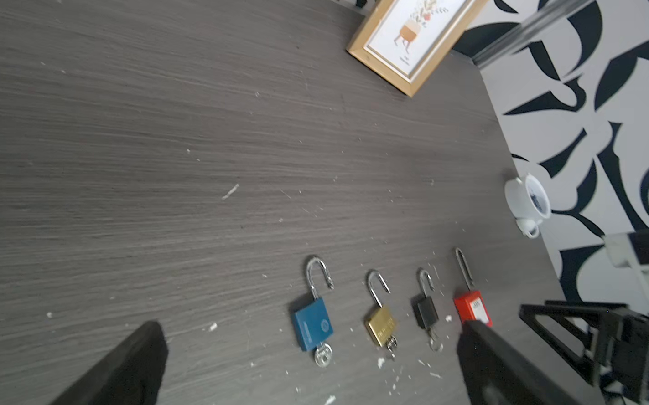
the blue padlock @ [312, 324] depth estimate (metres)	0.31
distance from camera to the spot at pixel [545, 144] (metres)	0.73
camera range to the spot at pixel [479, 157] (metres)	0.63
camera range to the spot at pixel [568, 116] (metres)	0.69
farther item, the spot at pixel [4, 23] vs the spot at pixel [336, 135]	spot at pixel [336, 135]
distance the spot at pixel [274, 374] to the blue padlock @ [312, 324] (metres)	0.05
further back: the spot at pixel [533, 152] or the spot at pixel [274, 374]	spot at pixel [533, 152]
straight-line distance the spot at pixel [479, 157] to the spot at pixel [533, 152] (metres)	0.22
